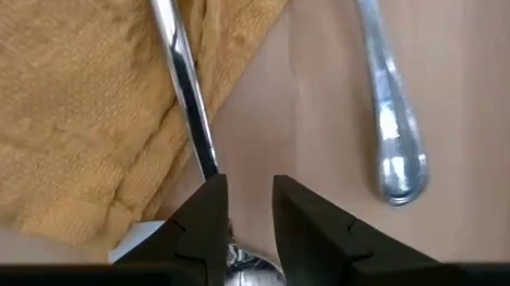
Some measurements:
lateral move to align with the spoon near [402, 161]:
2.4 in to the right
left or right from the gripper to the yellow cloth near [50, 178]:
left
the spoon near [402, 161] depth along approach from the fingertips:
1.0 in
